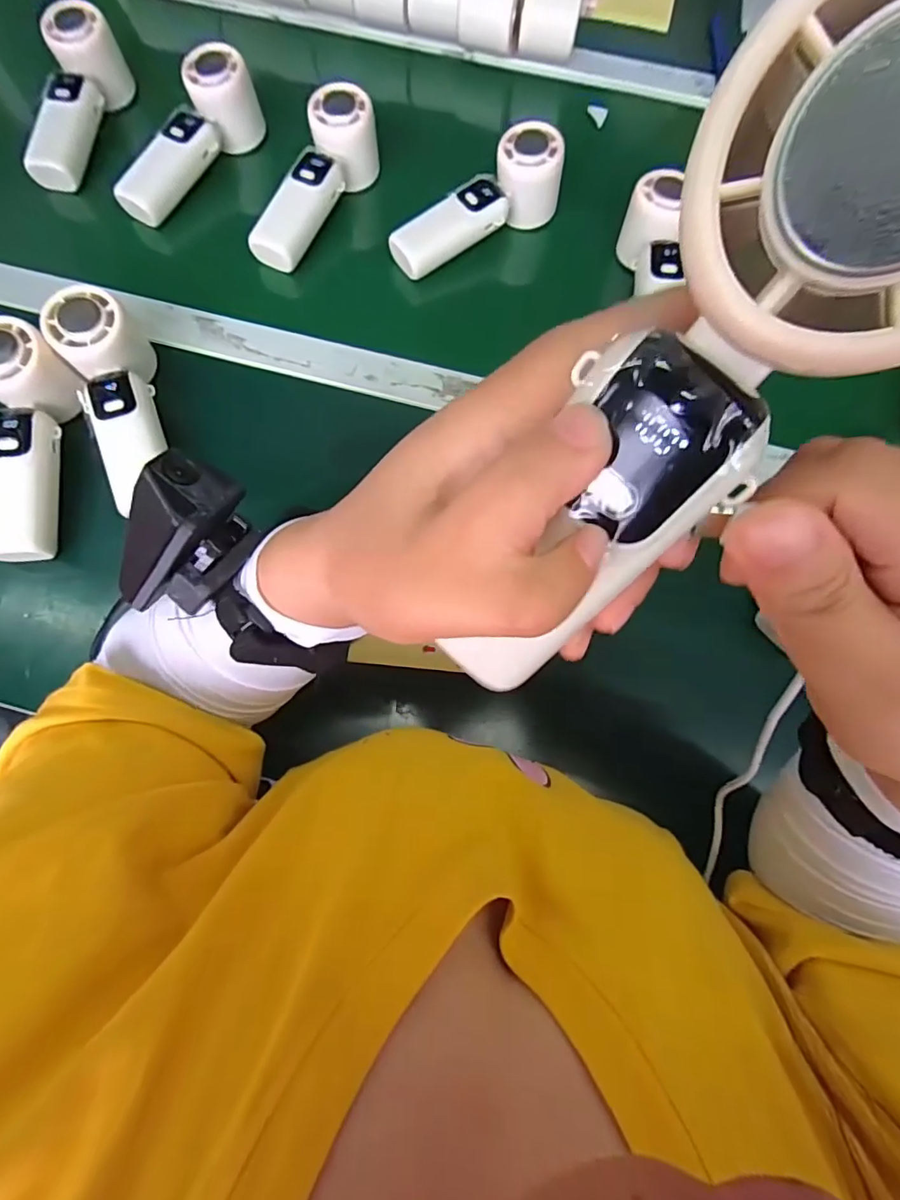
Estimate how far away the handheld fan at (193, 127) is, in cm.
45.1
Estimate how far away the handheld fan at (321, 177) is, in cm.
44.2
